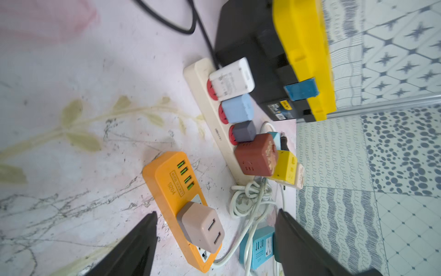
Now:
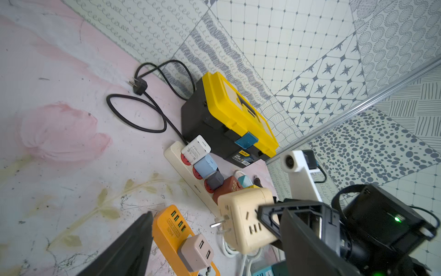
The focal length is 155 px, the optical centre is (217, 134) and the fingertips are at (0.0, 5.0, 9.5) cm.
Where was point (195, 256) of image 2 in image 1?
[200, 236]
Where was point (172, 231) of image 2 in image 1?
[175, 187]
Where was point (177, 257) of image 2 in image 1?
[175, 221]
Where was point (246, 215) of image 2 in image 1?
out of view
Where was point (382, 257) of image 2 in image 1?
out of view
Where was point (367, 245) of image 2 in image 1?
out of view
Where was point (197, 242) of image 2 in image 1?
[206, 220]
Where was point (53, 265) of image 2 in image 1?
out of view
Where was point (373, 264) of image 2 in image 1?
out of view
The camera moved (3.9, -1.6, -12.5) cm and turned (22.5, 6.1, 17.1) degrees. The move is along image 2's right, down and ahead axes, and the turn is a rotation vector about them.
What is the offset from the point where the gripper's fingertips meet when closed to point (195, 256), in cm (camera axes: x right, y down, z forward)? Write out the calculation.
In image 1: (200, 236)
Lens distortion: small
With the camera's turn undone = (200, 236) rotated by (-22.5, -6.1, -17.1) degrees = (229, 368)
Parallax in y = 368 - 256 = 112 px
Pixels from centre = 368 - 134 = 234 px
Depth = (focal length · move down - pixels from centre · move ahead) / parallax = (155 · (-1.6) - 234 · (-12.5)) / 112 = (-248 - (-2925)) / 112 = 2677 / 112 = 23.9 cm
Right of the camera ≈ -3.4 cm
Down from the camera ≈ 17.7 cm
Offset = (right, down, depth) - fingertips = (-3.4, 17.7, 23.9) - (0.0, 5.0, 9.5) = (-3.4, 12.7, 14.4) cm
Would closing now pinch that exact spot? no
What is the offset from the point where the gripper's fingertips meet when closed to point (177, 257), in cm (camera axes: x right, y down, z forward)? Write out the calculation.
In image 1: (175, 221)
Lens distortion: small
With the camera's turn undone = (175, 221) rotated by (-22.5, -6.1, -17.1) degrees = (187, 355)
Parallax in y = 355 - 257 = 98 px
Pixels from centre = 355 - 134 = 221 px
Depth = (focal length · move down - pixels from centre · move ahead) / parallax = (155 · (-1.6) - 221 · (-12.5)) / 98 = (-248 - (-2762.5)) / 98 = 2514.5 / 98 = 25.7 cm
Right of the camera ≈ -6.7 cm
Down from the camera ≈ 19.1 cm
Offset = (right, down, depth) - fingertips = (-6.7, 19.1, 25.7) - (0.0, 5.0, 9.5) = (-6.7, 14.1, 16.2) cm
Would closing now pinch that exact spot? no
